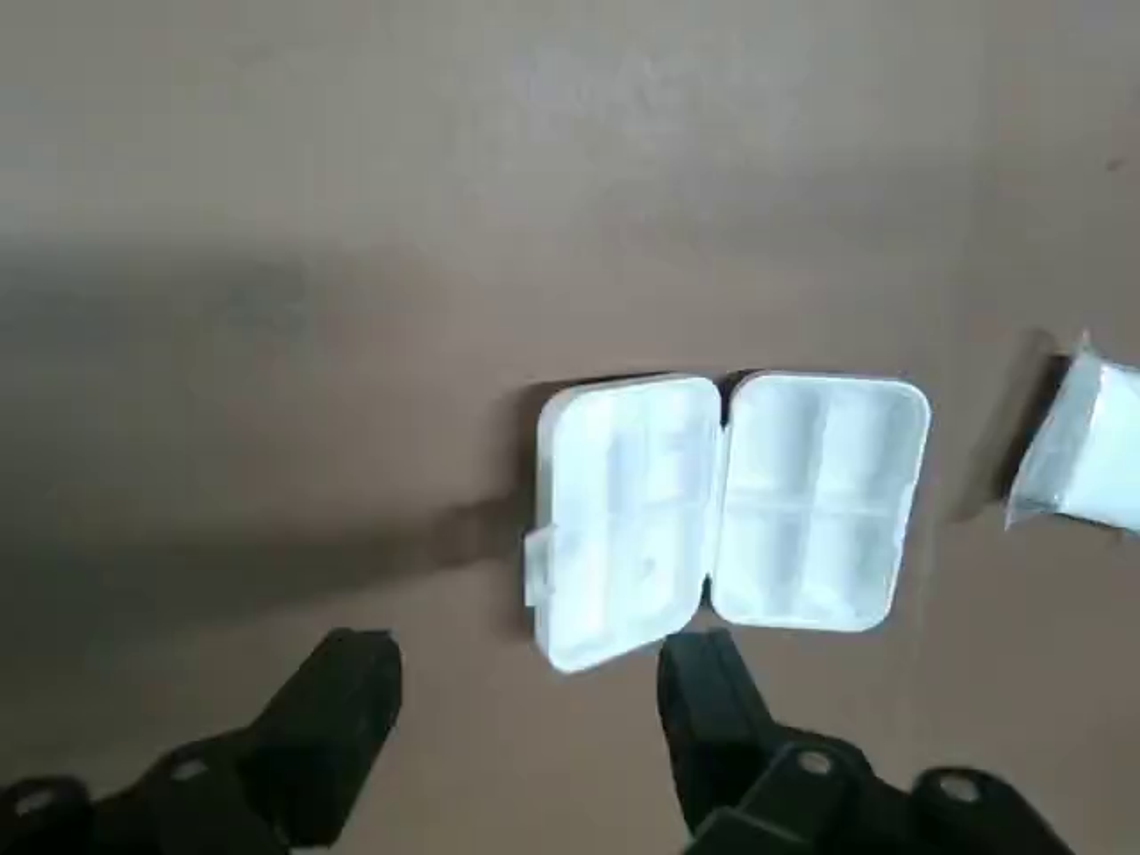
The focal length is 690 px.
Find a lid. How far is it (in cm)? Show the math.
Pixel: (786, 506)
Endpoints: (529, 535), (913, 482)
Apparent span = √((913 − 529)² + (535 − 482)²) = 388 px
Actual span ≈ 15.4 cm
Depth = focal length × actual span ÷ apparent span = 690 × 15.4 ÷ 388 = 27.4 cm
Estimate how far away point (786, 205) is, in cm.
25.9
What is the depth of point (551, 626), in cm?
25.9
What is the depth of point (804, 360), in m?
0.28
